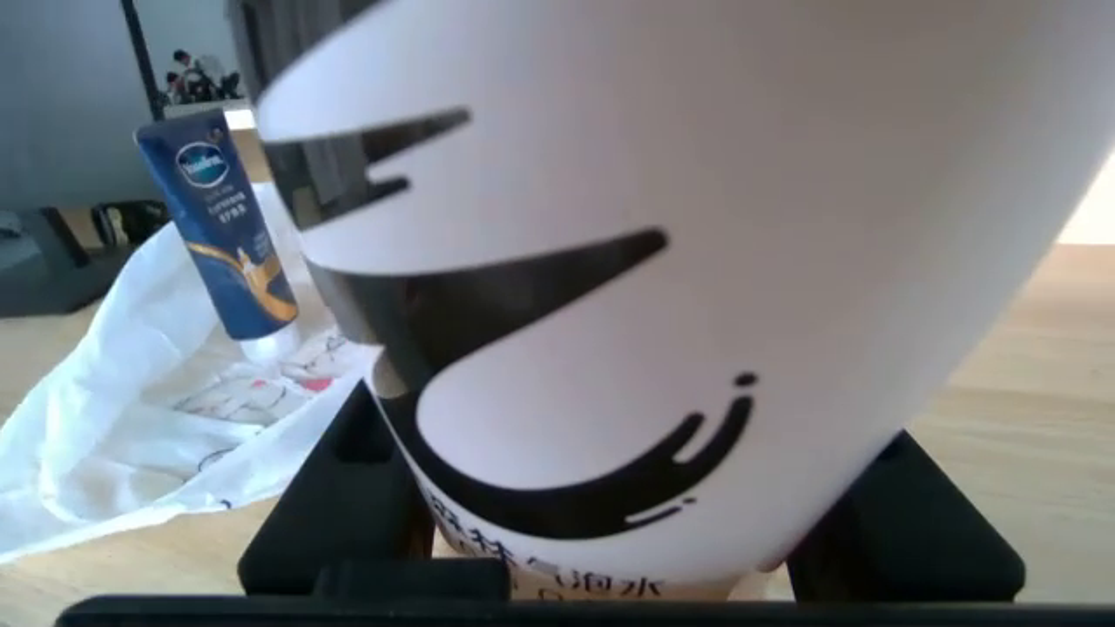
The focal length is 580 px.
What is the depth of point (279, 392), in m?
0.426
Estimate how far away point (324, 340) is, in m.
0.493
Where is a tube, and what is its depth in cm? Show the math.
Location: (225, 218)
Opposite edges: (176, 117), (270, 360)
Apparent size = sqrt((270 - 176)**2 + (360 - 117)**2) = 261 px
Actual size ~ 19.3 cm
Distance = focal length * actual size / apparent size = 580 * 19.3 / 261 = 42.9 cm
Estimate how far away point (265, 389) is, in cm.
43.4
